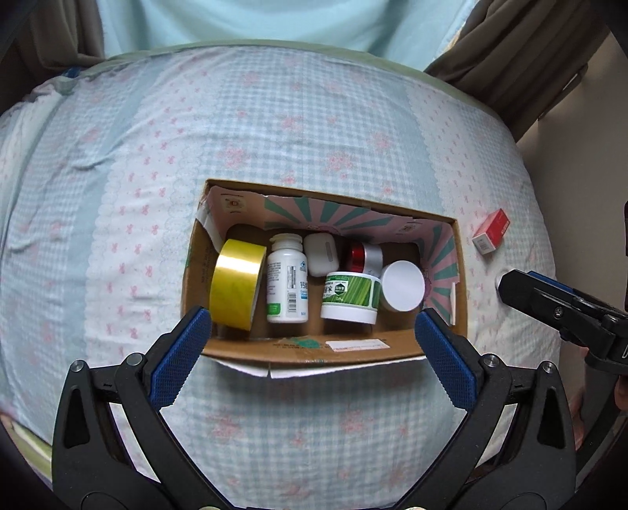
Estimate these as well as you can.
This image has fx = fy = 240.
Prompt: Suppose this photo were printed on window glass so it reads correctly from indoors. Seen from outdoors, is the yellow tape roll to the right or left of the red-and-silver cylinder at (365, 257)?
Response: right

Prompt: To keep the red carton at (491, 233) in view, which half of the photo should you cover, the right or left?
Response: left

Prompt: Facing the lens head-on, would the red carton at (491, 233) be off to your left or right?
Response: left

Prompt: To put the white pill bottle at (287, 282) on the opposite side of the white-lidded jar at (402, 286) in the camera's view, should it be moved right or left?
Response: right

